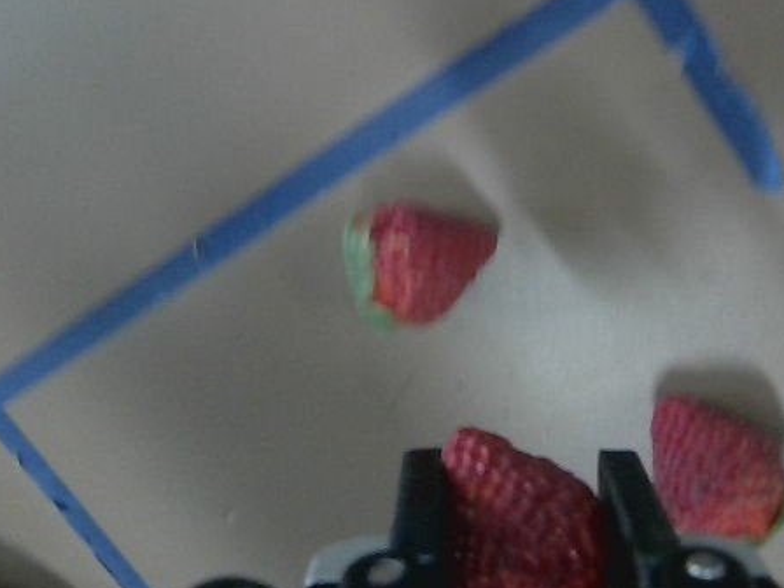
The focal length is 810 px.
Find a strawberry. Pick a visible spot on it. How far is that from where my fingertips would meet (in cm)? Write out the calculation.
Where the fingertips would meet: at (521, 501), depth ~ 16.0 cm
Strawberry: at (518, 529), depth ~ 14.1 cm
Ahead = object depth - fingertip depth = 14.1 - 16.0 = -1.9 cm
Right of the fingertips ~ -0.2 cm
Down from the fingertips ~ -0.2 cm
Distance = sqrt(ahead**2 + right**2 + down**2) = sqrt((-1.9)**2 + (-0.2)**2 + (-0.2)**2) = 1.9 cm
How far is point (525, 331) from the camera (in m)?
0.212
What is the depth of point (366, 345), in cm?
22.2
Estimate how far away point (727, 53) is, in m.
0.182
